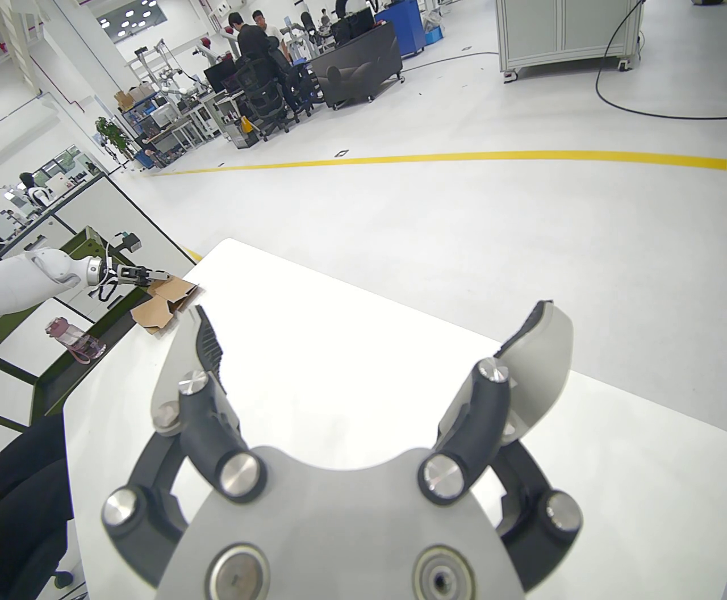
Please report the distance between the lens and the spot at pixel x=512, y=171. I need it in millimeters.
1541 millimeters
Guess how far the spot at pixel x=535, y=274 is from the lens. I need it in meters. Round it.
1.06 meters
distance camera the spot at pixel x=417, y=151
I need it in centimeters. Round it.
211 centimeters
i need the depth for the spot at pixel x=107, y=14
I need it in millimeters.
4245 millimeters
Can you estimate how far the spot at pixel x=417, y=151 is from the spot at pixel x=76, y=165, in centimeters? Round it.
551 centimeters
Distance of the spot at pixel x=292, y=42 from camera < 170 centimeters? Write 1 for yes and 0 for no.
0
